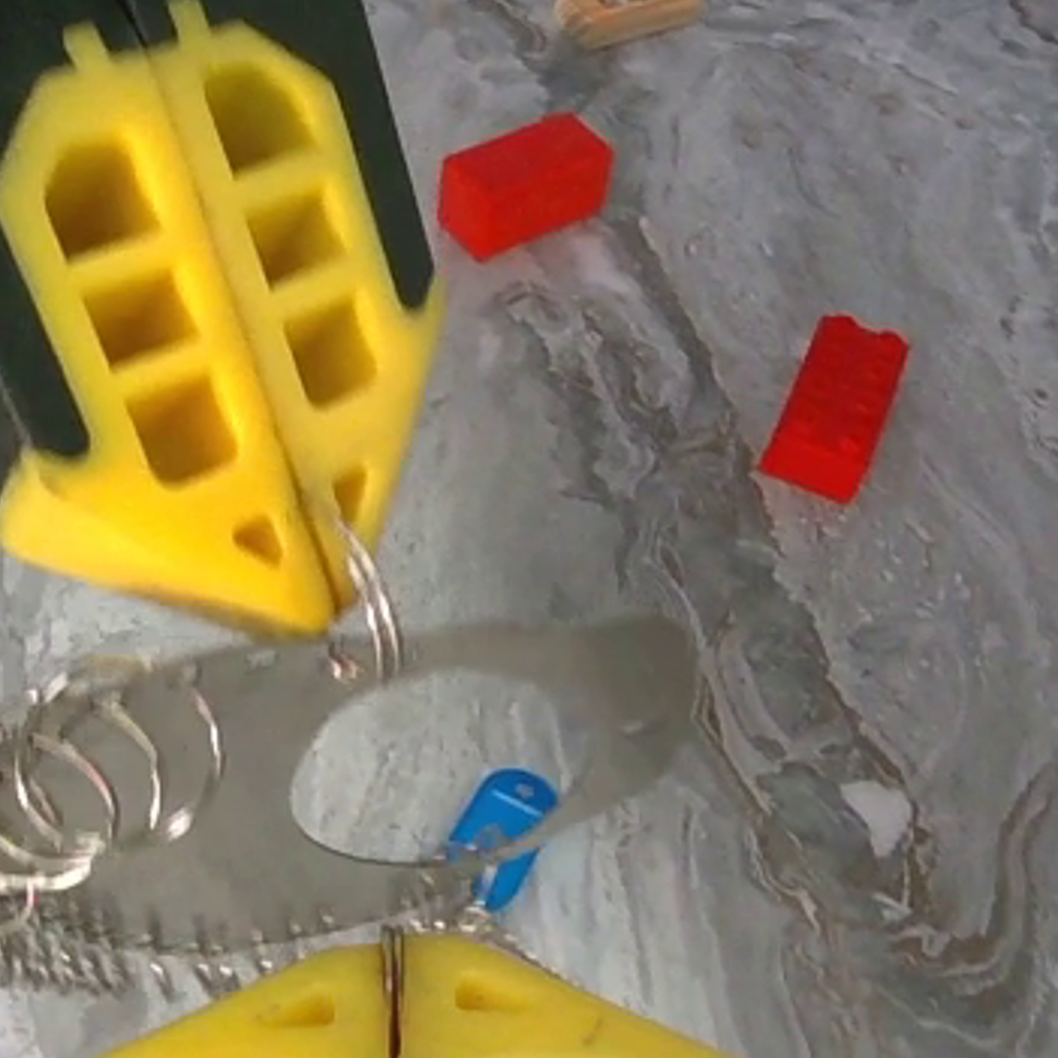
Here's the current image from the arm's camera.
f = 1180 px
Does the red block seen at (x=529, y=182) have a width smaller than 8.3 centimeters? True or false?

True.

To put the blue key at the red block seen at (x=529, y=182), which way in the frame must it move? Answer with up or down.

up

